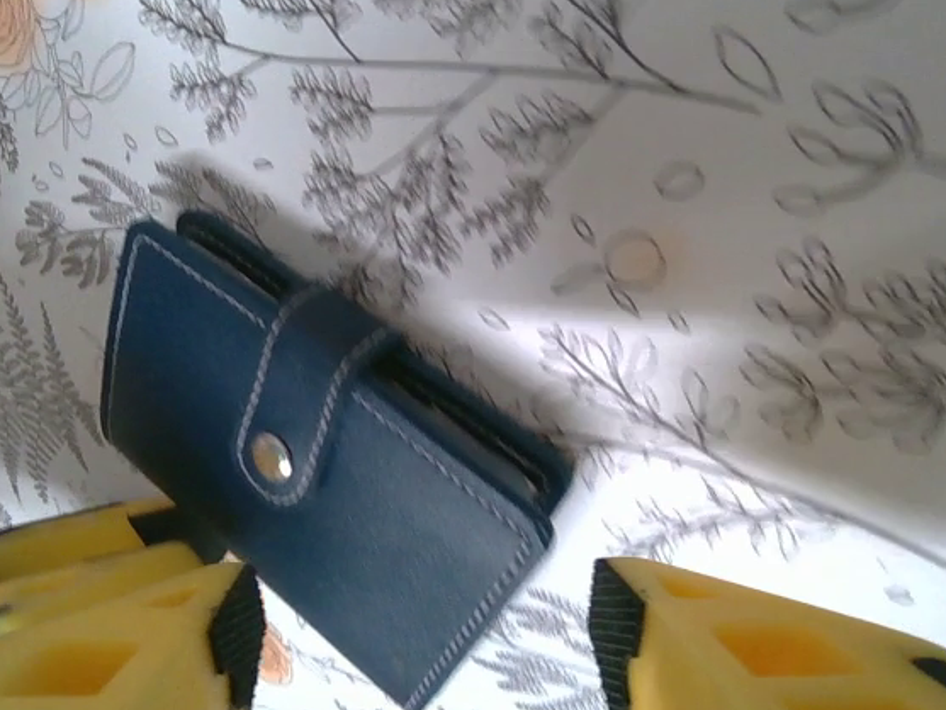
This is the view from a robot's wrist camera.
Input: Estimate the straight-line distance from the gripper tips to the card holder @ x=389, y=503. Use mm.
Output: 31 millimeters.
